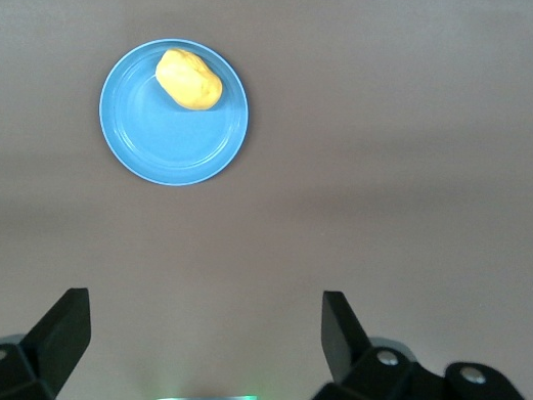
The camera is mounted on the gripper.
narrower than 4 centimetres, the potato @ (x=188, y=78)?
nope
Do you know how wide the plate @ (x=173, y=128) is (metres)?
About 0.20 metres across.
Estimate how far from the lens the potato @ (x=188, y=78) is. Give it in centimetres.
49 centimetres, roughly.
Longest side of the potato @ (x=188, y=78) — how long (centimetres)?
Looks like 9 centimetres.
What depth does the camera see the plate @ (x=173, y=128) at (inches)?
Its depth is about 22 inches.
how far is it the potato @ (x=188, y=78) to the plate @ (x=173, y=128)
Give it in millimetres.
My estimate is 90 millimetres.
